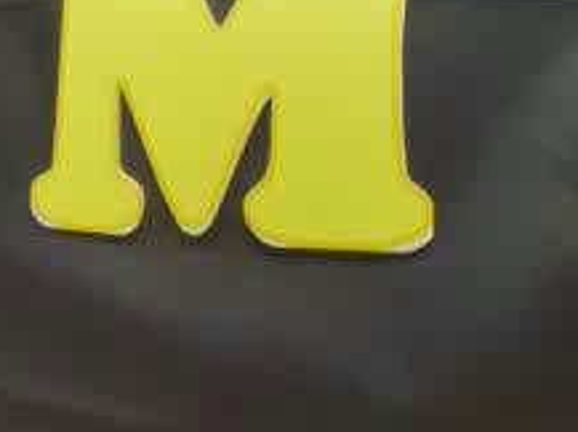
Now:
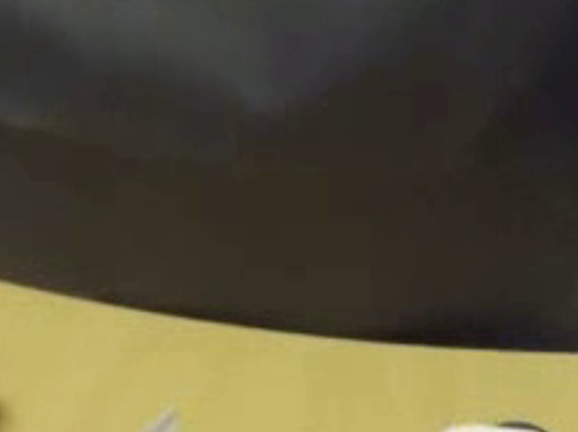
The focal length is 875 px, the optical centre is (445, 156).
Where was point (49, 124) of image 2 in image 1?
[156, 415]
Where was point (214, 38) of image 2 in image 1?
[338, 331]
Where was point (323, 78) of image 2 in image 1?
[461, 360]
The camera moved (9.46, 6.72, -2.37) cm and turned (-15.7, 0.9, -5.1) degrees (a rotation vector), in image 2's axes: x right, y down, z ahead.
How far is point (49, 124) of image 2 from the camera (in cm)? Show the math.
Match in image 1: (156, 415)
Lens distortion: too large to triangulate
Estimated depth ≈ 75.6 cm
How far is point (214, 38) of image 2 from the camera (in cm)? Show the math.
Match in image 1: (338, 331)
Lens distortion: too large to triangulate
Estimated depth ≈ 71.8 cm
